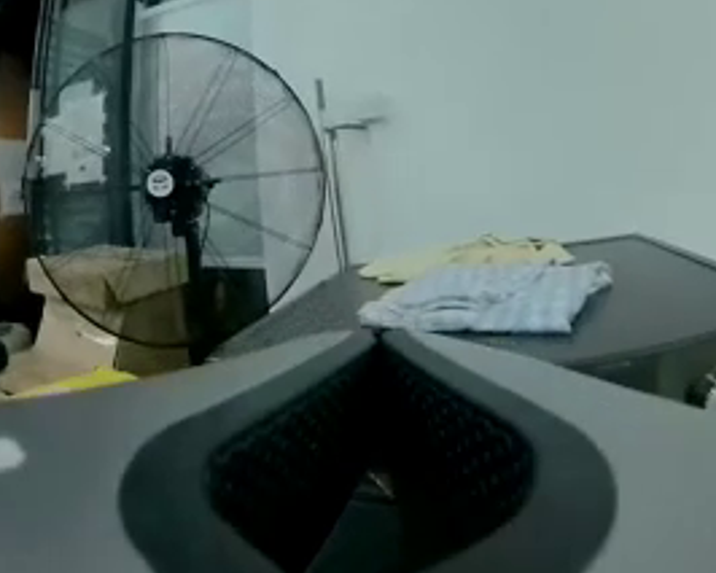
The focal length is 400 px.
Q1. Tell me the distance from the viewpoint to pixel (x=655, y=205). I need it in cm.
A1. 90.7 centimeters

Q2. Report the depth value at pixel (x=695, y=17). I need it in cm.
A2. 72.1 centimeters

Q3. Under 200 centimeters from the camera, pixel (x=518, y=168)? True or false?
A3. true

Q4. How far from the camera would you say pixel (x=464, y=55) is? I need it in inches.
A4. 37.0 inches

